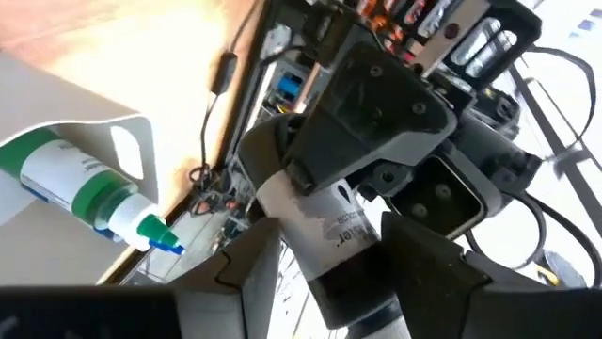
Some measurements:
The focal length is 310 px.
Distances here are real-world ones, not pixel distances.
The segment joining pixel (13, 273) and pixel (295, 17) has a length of 428 mm.
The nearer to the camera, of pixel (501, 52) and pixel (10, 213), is pixel (501, 52).
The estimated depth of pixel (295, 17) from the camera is 452 mm.
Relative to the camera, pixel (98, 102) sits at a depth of 155 mm.
